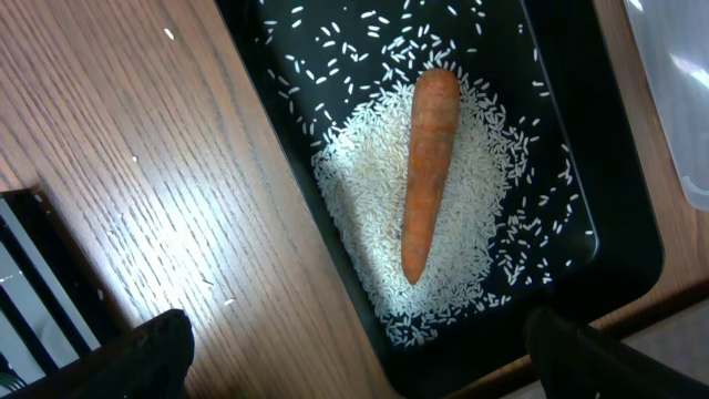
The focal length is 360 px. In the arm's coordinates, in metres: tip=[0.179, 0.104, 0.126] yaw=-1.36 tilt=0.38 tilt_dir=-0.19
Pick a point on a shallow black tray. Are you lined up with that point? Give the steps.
Shallow black tray: pixel (614, 273)
Spot straight below the gripper: (323, 232)
Gap right in the picture ≈ 0.197 m
Gap up in the picture ≈ -0.030 m
Picture right, in the arm's axes = (cos(yaw), sin(yaw)) = (cos(-1.36), sin(-1.36)) = (0.209, -0.978)
Picture up, in the arm's axes = (-sin(yaw), cos(yaw)) = (0.978, 0.209)
Move = gap right × picture right + gap up × picture up = 0.197 × (0.209, -0.978) + (-0.030) × (0.978, 0.209) = (0.012, -0.199) m
New position = tip + move = (0.179, 0.104) + (0.012, -0.199) = (0.191, -0.095) m
Distance to move = √(0.012² + (-0.199)²) = 0.199 m
Lined up (within 0.02 m)? 0.199 ≥ 0.02, so no
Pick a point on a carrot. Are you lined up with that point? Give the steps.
Carrot: pixel (437, 93)
Spot straight below the gripper: (323, 232)
Gap right in the picture ≈ 0.062 m
Gap up in the picture ≈ 0.082 m
Picture right, in the arm's axes = (cos(yaw), sin(yaw)) = (cos(-1.36), sin(-1.36)) = (0.209, -0.978)
Picture up, in the arm's axes = (-sin(yaw), cos(yaw)) = (0.978, 0.209)
Move = gap right × picture right + gap up × picture up = 0.062 × (0.209, -0.978) + 0.082 × (0.978, 0.209) = (0.093, -0.043) m
New position = tip + move = (0.179, 0.104) + (0.093, -0.043) = (0.272, 0.061) m
Distance to move = √(0.093² + (-0.043)²) = 0.102 m
Lined up (within 0.02 m)? 0.102 ≥ 0.02, so no
